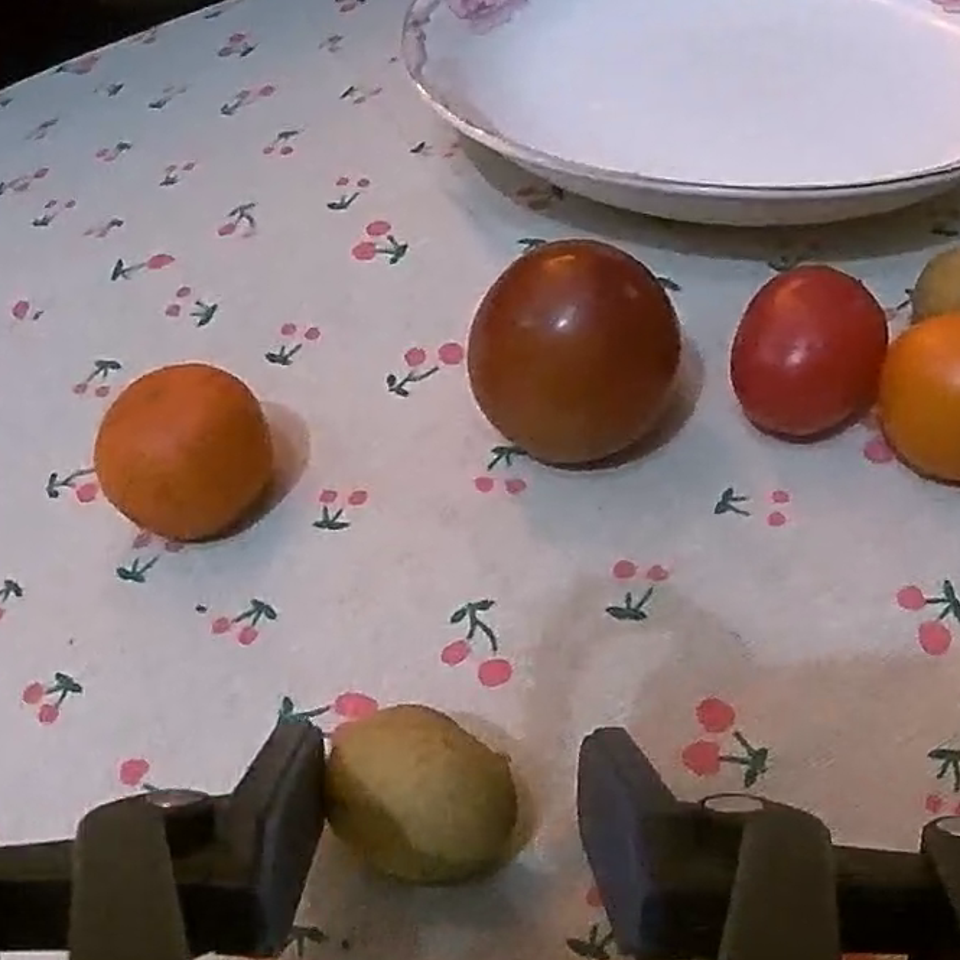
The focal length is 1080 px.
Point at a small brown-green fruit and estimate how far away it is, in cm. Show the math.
Position in the image: (423, 797)
Opposite edges: (425, 706), (425, 885)
Size in pixels = 885 - 706 = 179 px
Real size ≈ 2.6 cm
Distance = focal length × real size / size in pixels = 1080 × 2.6 / 179 = 15.7 cm
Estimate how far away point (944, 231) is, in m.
0.232
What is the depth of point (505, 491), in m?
0.210
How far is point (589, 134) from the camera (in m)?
0.270
